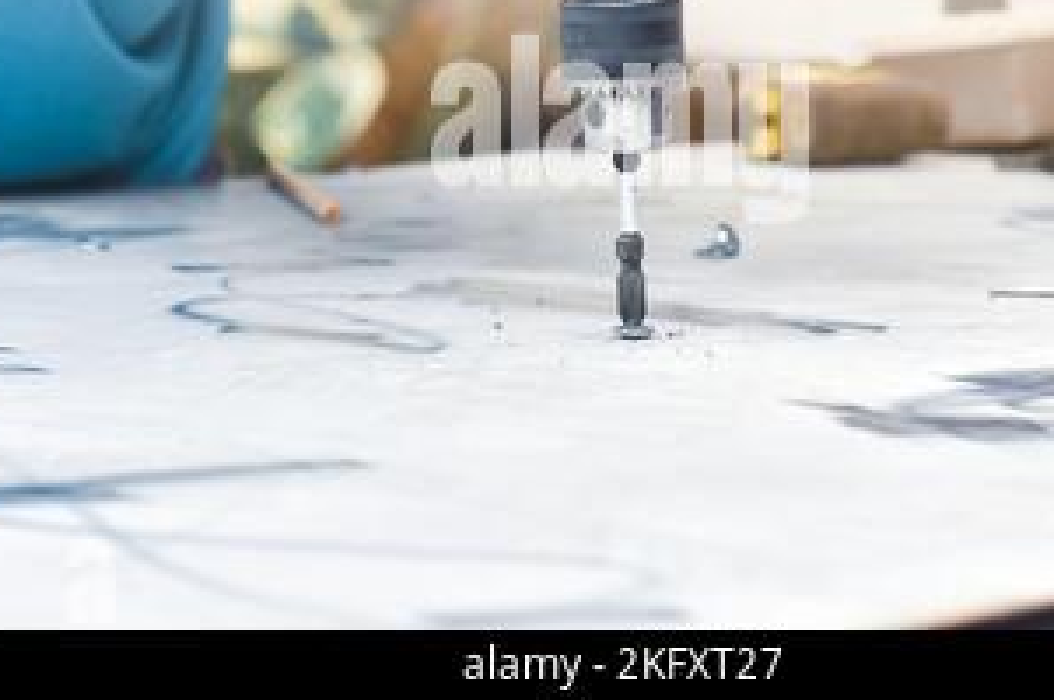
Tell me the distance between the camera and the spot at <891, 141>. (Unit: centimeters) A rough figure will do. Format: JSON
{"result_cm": 155}
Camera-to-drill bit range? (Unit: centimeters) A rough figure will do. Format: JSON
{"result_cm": 117}
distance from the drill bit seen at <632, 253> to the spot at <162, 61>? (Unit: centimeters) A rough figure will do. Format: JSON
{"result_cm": 43}
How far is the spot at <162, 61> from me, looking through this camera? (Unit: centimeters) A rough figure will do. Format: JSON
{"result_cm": 154}
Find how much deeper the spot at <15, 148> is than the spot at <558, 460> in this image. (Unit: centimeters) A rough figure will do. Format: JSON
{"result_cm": 47}
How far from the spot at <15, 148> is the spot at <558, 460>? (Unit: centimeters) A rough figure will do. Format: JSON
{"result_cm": 53}
